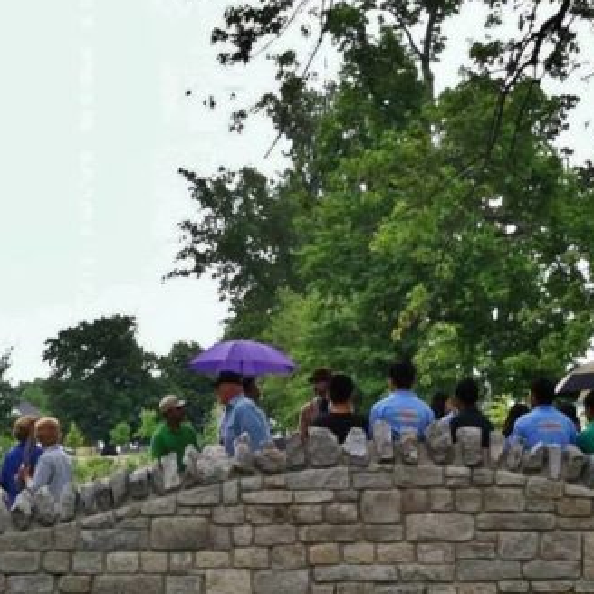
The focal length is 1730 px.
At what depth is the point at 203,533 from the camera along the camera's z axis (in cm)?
1121

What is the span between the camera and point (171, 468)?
36.8ft

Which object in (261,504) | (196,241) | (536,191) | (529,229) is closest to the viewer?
(261,504)

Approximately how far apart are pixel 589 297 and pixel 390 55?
13.2 feet

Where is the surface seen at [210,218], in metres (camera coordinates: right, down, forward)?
(-3.11, -2.84, 62.82)

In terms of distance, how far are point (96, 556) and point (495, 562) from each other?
2609 mm

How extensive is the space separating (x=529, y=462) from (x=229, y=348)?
5.44 m

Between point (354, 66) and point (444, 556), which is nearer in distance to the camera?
point (444, 556)

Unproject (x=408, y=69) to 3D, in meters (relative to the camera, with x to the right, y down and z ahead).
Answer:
(1.05, -2.14, 16.45)

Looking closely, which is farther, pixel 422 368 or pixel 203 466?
pixel 422 368

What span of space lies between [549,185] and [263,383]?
127 feet

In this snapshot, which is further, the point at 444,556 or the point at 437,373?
the point at 437,373

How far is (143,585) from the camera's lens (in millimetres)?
11191

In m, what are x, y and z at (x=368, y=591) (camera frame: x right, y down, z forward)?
(0.47, 1.93, 11.26)

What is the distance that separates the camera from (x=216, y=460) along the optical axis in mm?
11203

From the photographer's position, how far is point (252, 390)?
43.1ft

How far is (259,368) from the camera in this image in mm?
16291

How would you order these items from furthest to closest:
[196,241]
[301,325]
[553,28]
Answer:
[196,241] → [301,325] → [553,28]

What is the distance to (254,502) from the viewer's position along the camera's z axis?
11201mm

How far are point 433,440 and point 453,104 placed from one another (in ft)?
22.4

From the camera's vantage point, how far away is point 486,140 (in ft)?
57.9

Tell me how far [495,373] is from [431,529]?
22.8 metres

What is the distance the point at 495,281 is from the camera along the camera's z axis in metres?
33.6
